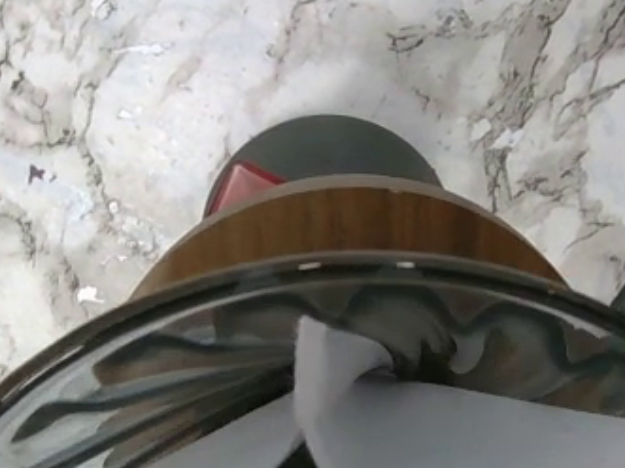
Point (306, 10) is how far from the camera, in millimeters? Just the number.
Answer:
260
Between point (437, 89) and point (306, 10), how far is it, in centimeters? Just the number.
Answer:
5.2
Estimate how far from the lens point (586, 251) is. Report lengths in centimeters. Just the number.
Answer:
27.8
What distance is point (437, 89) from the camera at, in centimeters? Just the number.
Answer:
26.5
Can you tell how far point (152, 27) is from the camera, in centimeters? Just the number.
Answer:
26.3
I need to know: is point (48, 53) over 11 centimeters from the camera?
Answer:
Yes
